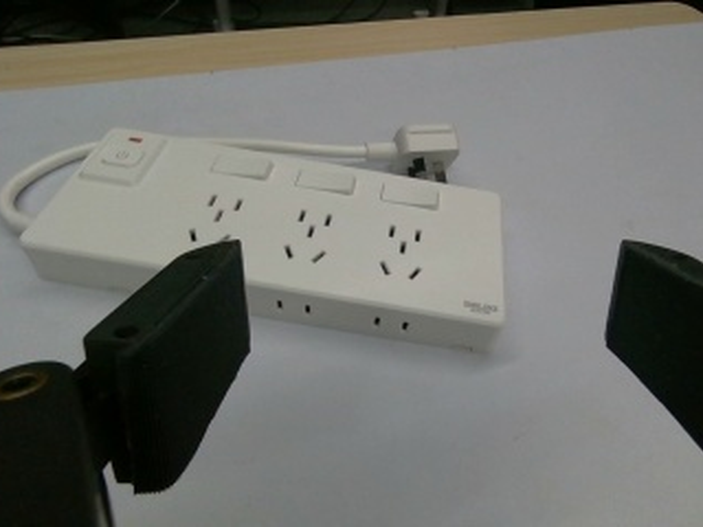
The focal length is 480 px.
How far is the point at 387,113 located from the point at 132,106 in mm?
168

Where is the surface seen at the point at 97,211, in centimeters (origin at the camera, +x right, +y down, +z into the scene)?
(-11.6, -2.4, 23.2)

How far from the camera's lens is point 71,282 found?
0.232 metres

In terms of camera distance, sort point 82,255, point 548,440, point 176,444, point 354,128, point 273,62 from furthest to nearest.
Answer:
point 273,62 > point 354,128 > point 82,255 > point 548,440 > point 176,444

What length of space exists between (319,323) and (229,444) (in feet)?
0.205

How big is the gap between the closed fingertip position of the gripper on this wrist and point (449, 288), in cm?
10.5

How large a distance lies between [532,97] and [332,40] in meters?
0.192

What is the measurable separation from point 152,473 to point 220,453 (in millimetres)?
123

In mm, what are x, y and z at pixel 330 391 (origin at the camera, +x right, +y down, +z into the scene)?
(-8, 55, 205)

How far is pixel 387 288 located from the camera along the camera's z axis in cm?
21.0

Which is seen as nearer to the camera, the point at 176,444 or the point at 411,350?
the point at 176,444

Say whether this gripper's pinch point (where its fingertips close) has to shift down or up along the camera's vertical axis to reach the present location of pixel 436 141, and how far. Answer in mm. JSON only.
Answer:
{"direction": "up", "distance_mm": 71}

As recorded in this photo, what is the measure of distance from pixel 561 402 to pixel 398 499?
0.084 meters

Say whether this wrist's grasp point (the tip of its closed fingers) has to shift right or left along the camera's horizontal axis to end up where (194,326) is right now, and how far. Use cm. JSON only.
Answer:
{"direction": "left", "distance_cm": 4.7}

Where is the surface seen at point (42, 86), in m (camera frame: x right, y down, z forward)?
(-0.224, -0.129, 0.369)

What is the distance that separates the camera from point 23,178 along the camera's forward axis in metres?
0.269

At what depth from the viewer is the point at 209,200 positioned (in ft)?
0.787

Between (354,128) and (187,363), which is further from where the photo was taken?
(354,128)

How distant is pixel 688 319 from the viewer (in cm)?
7.8

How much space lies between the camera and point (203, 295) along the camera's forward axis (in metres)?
0.086

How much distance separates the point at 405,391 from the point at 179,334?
0.474 feet

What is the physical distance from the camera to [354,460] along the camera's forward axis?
0.617 feet

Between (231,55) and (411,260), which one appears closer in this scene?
(411,260)

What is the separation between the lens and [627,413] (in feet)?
0.663

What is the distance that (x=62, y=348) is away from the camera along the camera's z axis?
21.4 cm

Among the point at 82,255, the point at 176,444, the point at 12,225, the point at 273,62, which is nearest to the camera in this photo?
the point at 176,444

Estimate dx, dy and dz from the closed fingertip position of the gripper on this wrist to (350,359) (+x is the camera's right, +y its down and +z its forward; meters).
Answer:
(-0.021, 0.041, 0.105)
